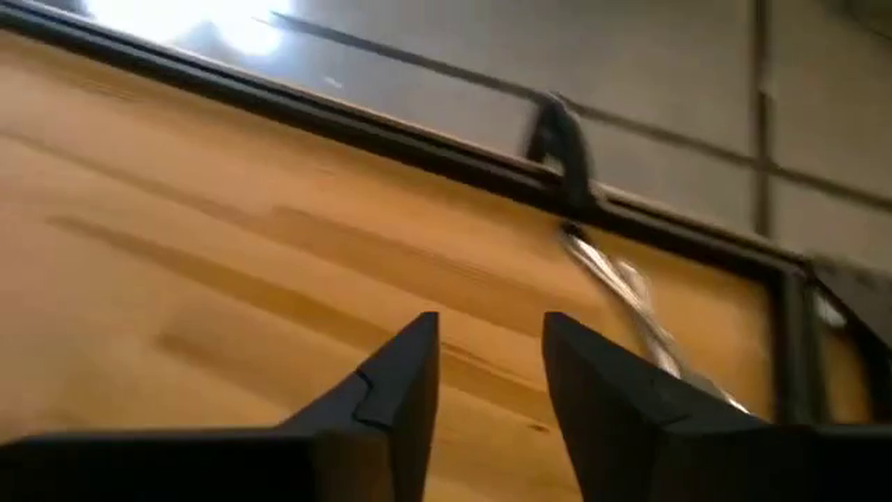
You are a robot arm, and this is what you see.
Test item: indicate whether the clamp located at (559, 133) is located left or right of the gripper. Right
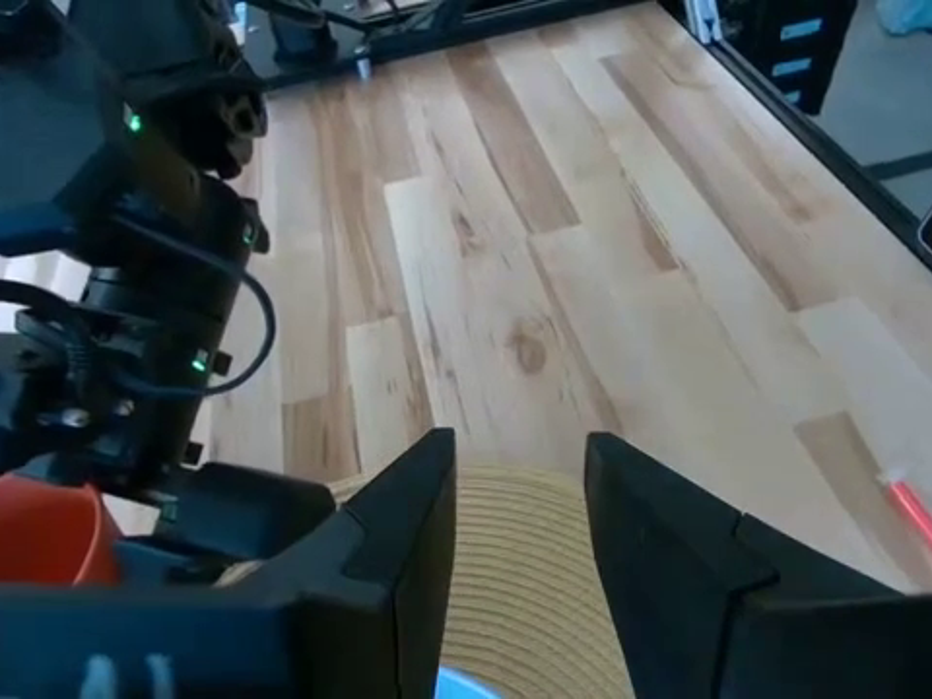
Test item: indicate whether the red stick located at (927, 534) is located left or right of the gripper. Right
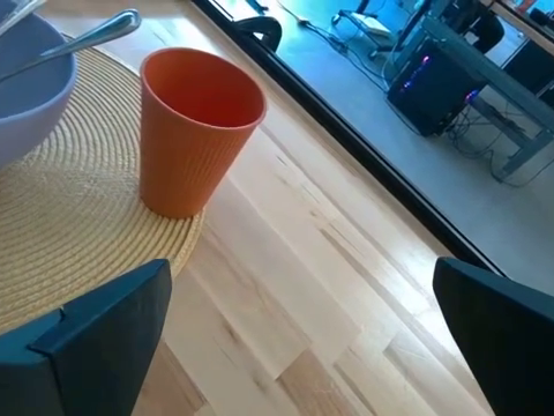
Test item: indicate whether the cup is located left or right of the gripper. Left
